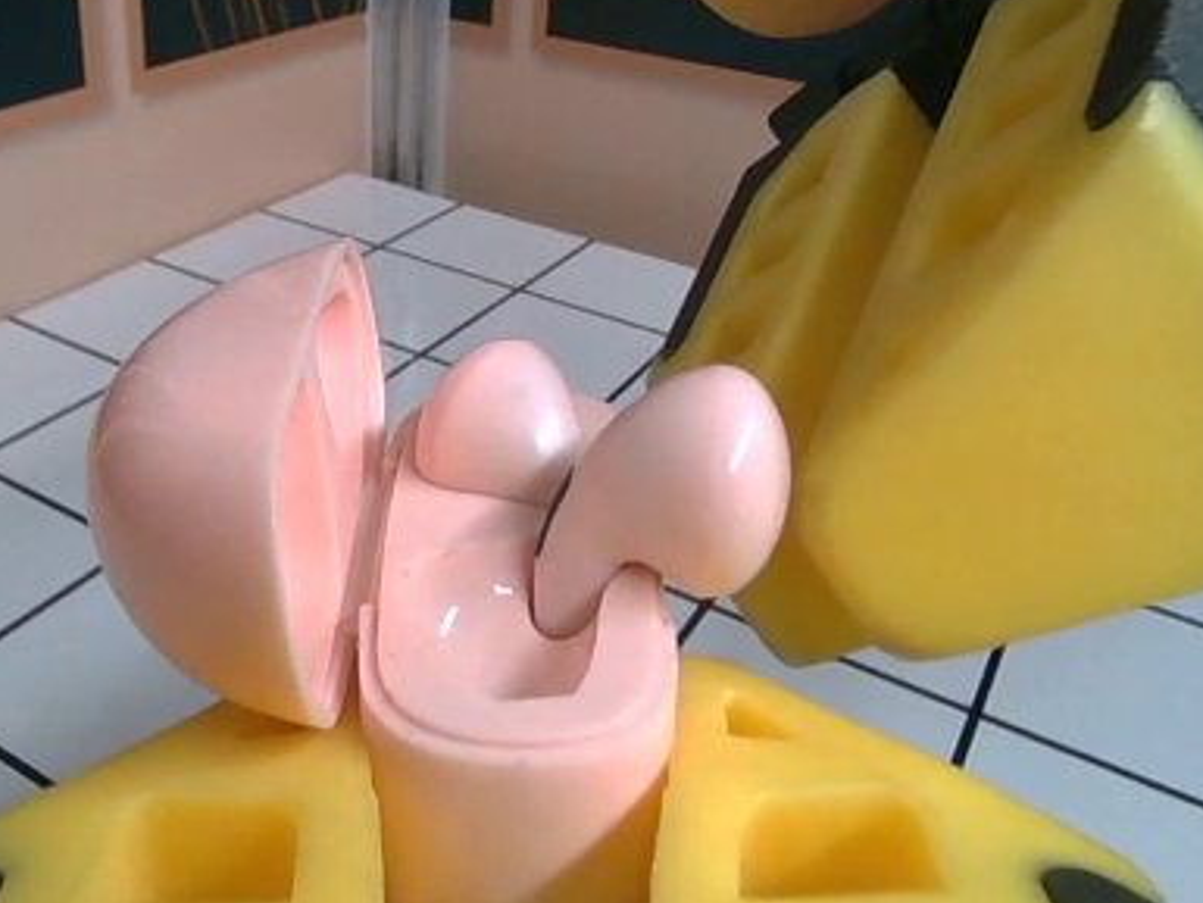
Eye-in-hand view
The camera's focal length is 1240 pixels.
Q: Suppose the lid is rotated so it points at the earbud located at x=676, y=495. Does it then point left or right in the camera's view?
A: right
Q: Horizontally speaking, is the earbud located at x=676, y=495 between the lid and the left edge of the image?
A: no
